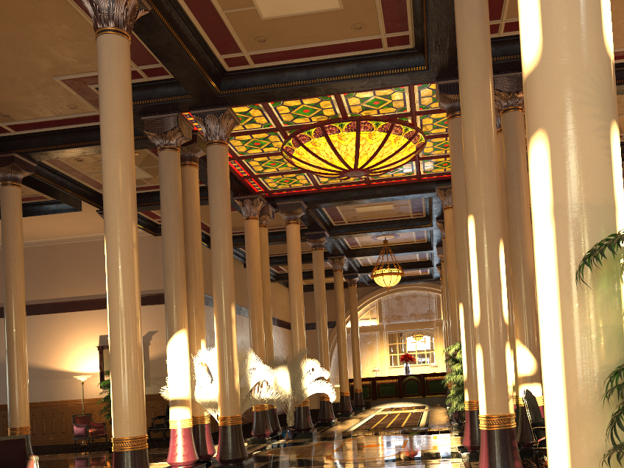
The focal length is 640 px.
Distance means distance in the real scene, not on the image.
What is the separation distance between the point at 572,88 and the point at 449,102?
8.16m

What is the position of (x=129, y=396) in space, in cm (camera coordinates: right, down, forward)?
(-194, 174, 684)

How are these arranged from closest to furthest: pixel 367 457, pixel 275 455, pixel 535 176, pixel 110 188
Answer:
pixel 535 176, pixel 110 188, pixel 367 457, pixel 275 455

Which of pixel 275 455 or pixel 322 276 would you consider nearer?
pixel 275 455

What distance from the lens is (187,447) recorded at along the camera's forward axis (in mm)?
10054

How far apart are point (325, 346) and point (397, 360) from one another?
12913 millimetres

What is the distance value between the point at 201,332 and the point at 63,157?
4397mm

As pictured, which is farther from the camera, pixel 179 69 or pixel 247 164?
pixel 247 164

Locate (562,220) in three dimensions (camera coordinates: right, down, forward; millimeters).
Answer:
(939, -55, 2390)

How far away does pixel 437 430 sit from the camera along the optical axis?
14449mm

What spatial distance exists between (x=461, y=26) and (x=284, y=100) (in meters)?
4.86

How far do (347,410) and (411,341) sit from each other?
31.2 feet

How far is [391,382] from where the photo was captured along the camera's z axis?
28.0 metres

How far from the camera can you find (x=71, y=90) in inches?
430

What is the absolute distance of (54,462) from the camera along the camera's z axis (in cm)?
1381

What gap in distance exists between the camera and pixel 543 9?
259 centimetres

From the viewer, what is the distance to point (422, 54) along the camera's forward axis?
10076 millimetres

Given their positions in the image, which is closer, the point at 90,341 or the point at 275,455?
the point at 275,455

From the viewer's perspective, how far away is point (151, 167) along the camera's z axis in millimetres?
14502

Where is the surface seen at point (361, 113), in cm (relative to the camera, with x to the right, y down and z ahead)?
(89, -214, 1222)

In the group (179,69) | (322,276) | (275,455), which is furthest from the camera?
(322,276)

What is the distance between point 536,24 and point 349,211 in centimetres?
1628

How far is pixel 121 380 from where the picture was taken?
22.5ft
